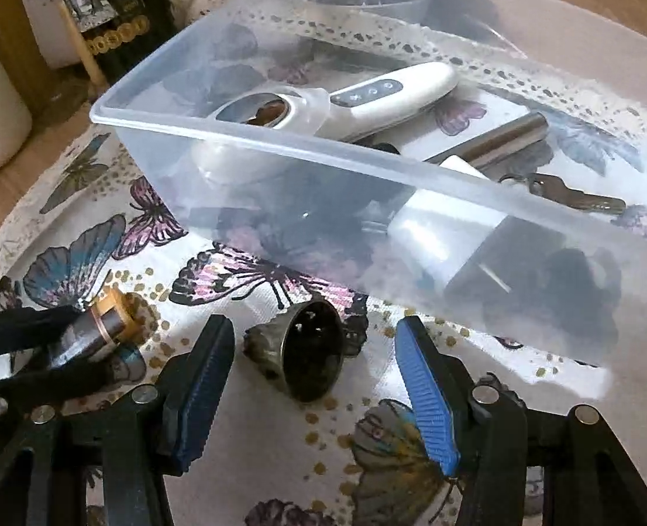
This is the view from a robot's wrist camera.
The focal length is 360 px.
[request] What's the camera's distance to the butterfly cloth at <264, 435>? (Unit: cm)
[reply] Roughly 11.2 cm from the viewpoint.
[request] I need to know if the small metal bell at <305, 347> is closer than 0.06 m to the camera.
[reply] Nope.
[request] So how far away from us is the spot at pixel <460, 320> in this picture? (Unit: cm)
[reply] It's roughly 11.9 cm from the lens.
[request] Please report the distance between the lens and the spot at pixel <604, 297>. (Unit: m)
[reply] Around 0.071 m.
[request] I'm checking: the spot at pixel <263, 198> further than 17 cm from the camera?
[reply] Nope.
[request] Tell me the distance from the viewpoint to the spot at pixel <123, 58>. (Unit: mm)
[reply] The depth is 204 mm.
